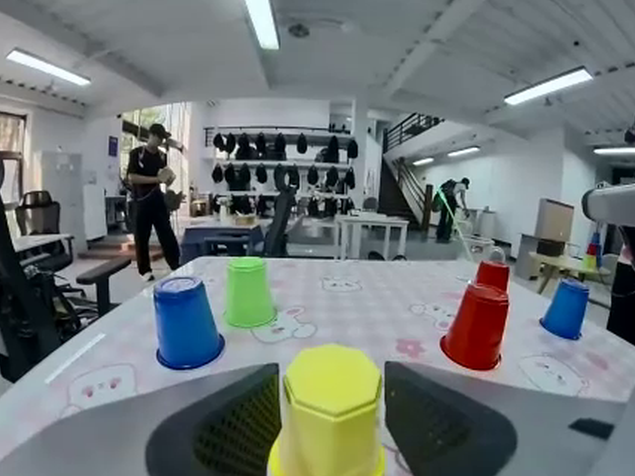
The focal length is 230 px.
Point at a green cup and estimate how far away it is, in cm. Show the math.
Pixel: (249, 293)
Edges: (227, 292), (269, 292)
Span in pixels = 269 - 227 = 42 px
Physical span ≈ 5.2 cm
Depth = focal length · physical span / span in pixels = 230 · 5.2 / 42 = 28.5 cm
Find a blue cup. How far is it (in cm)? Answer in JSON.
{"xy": [190, 340], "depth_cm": 18.8}
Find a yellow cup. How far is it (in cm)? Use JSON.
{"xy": [325, 460], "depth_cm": 7.8}
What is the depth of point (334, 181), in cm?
295.0
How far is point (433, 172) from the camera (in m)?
6.352
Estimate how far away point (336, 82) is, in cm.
309.0
